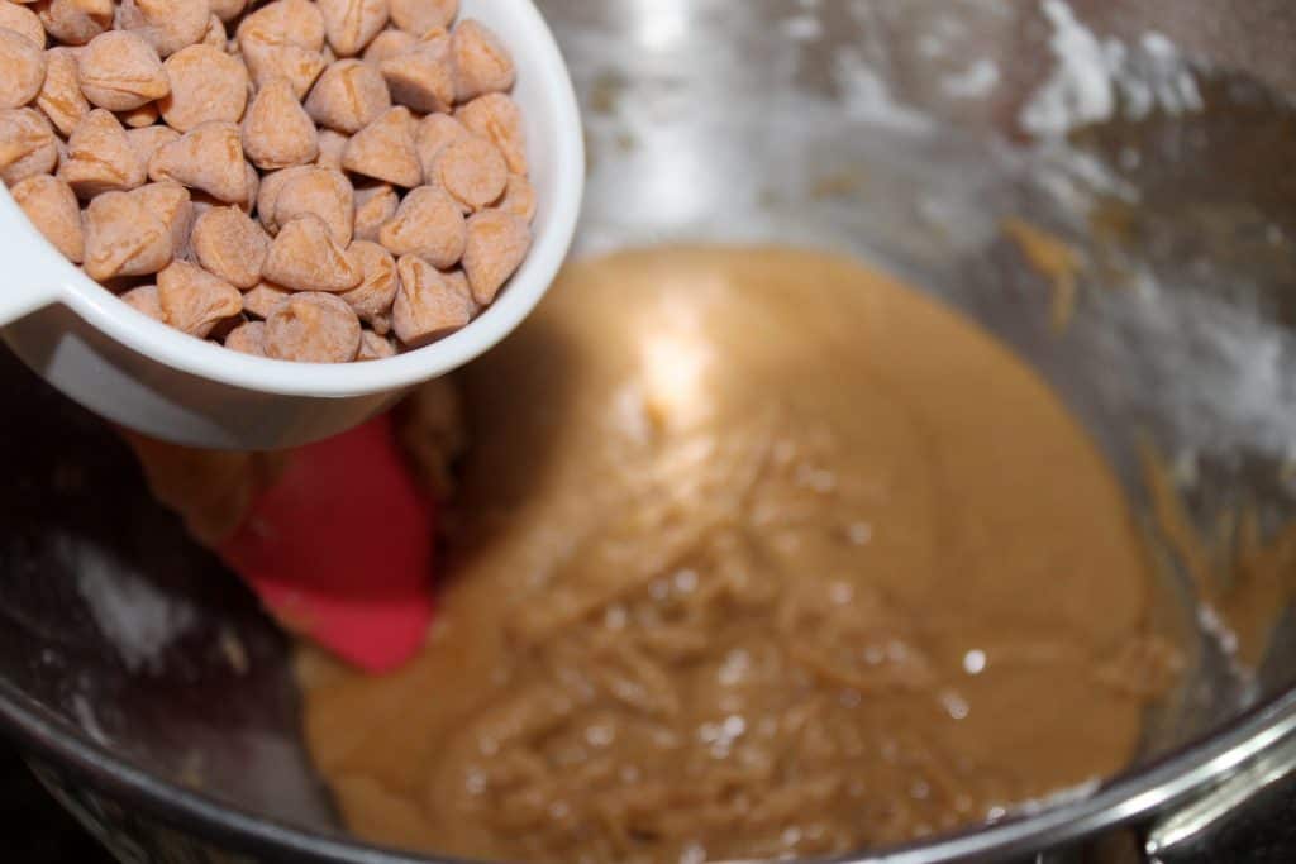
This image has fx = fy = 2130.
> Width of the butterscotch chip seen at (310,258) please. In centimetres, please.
Looks like 1.1 cm.
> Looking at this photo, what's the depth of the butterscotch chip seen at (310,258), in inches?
It's 10.1 in away.
